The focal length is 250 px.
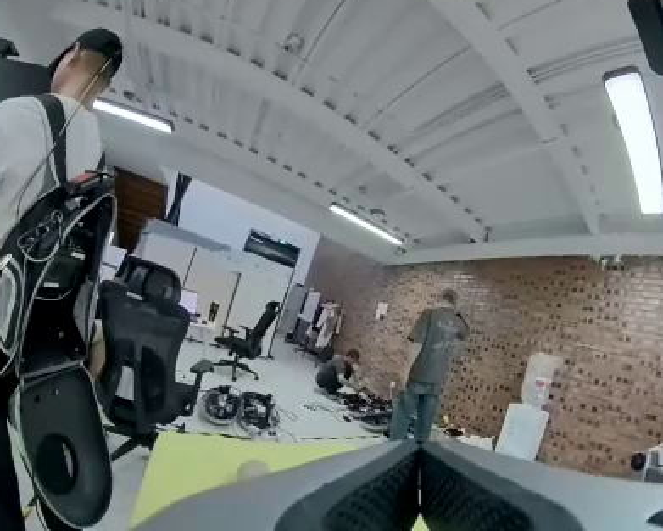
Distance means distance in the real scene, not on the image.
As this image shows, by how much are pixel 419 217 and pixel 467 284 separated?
4.086 feet

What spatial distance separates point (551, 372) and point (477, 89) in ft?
7.74

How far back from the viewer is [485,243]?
294.9 cm

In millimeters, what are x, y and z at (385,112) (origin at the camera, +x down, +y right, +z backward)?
(-1339, 393, -2107)

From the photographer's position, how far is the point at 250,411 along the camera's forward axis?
2133mm

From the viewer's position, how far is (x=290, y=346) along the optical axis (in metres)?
6.55

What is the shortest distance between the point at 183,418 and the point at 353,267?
16.734ft

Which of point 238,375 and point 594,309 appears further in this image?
point 238,375

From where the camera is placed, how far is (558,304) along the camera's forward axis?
1799 millimetres

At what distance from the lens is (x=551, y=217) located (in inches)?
84.96

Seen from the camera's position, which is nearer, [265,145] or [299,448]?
[299,448]

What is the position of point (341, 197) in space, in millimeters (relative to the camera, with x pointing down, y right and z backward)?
(-1058, 135, -4087)

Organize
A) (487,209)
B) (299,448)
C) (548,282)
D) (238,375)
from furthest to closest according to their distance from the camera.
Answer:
(238,375), (487,209), (548,282), (299,448)

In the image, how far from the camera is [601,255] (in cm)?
154.9

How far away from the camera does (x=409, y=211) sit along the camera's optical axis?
3605mm

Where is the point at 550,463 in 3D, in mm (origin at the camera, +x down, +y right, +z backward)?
(1700, 1790, -1216)

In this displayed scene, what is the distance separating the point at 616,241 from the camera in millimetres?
1435

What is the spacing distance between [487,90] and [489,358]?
2537 mm

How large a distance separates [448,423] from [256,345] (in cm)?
262.5

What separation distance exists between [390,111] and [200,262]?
3.86 metres

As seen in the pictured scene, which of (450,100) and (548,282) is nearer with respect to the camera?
(450,100)

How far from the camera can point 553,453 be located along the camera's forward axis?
48.52 inches

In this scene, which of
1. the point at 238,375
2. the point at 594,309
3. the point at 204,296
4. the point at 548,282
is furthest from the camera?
the point at 204,296
